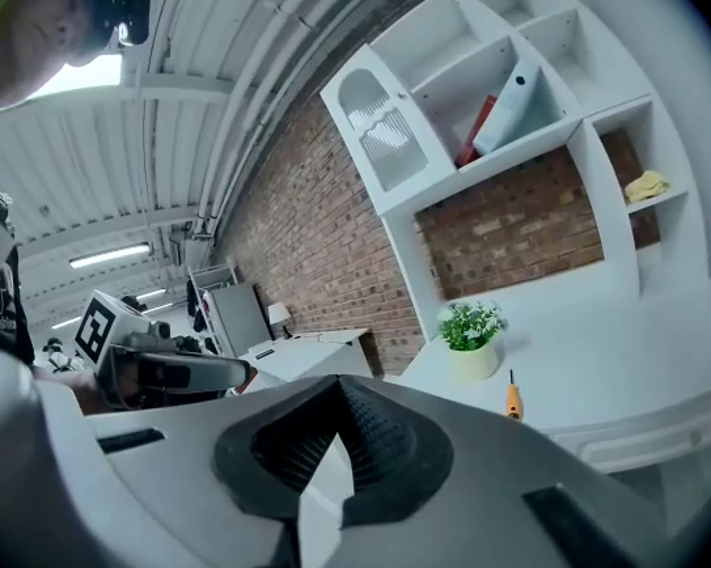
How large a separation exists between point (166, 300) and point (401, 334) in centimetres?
581.0

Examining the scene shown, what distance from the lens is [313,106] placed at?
42.43 inches

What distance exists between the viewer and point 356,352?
1193mm

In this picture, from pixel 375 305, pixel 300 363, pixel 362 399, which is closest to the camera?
pixel 362 399

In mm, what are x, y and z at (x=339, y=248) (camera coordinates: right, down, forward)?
(-104, -241, 1293)

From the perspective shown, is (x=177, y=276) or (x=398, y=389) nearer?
(x=398, y=389)

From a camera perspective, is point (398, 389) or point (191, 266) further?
point (191, 266)

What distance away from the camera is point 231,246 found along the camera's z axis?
104.58 inches

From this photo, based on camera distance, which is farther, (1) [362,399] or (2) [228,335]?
(2) [228,335]

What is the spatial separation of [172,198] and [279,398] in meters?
3.233

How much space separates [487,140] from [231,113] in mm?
1624

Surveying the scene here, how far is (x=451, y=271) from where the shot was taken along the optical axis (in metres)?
0.895

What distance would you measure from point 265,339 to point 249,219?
1.471 metres

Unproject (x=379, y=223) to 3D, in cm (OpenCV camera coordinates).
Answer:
(13.3, -33.7, 106.4)

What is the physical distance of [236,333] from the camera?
6.614ft

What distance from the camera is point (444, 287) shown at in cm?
93.3

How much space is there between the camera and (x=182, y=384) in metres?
0.125

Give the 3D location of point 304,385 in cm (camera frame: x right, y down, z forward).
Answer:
(-2.6, 5.4, 9.5)

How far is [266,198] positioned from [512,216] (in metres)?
1.906

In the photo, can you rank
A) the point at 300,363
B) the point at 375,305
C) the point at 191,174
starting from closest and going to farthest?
the point at 300,363 < the point at 375,305 < the point at 191,174

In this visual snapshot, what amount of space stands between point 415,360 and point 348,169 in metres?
1.067

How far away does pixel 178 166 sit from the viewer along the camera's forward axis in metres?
1.500

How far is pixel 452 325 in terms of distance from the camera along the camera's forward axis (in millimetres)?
452
